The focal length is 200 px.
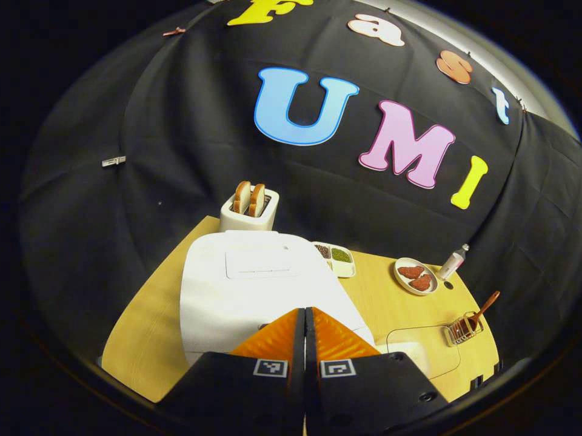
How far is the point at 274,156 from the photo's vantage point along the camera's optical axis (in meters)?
0.606

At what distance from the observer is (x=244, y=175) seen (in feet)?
2.105

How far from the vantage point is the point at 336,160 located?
1.994ft

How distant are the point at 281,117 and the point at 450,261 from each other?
2.949ft

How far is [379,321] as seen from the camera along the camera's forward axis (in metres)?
0.394

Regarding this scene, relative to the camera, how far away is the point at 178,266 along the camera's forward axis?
44.1 cm

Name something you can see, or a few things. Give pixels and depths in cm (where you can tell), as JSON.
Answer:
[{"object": "wooden table", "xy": [150, 340]}, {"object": "toaster", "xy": [250, 209]}, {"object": "white rice cooker", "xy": [253, 284]}, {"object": "small bottle", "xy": [453, 261], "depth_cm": 57.2}]

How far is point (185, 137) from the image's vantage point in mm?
552

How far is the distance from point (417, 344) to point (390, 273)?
0.334 meters

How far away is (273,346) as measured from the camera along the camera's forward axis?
8.4 cm

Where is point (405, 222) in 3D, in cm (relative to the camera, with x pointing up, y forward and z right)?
(-1.8, 68.7, 46.0)

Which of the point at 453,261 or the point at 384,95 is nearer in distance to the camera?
the point at 384,95

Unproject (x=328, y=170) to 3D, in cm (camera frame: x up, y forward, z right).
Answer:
(18.3, 62.8, 12.6)

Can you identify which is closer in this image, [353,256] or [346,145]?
[346,145]

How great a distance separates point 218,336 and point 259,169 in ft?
1.933

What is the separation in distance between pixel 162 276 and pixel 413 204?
0.868 meters

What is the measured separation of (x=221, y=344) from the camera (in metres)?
0.118
